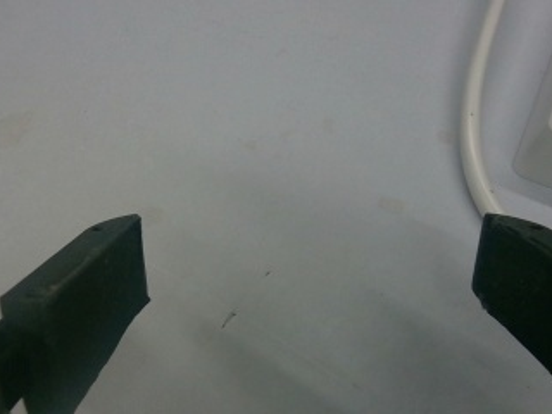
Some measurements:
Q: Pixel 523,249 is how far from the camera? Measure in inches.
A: 3.1 in.
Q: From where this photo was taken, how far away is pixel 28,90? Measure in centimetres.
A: 18.4 cm.
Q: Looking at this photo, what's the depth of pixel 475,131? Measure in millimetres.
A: 145 mm.
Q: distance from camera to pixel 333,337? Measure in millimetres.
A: 114 mm.
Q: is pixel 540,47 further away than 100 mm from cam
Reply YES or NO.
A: YES.
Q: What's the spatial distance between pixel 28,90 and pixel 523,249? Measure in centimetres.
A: 21.5 cm.
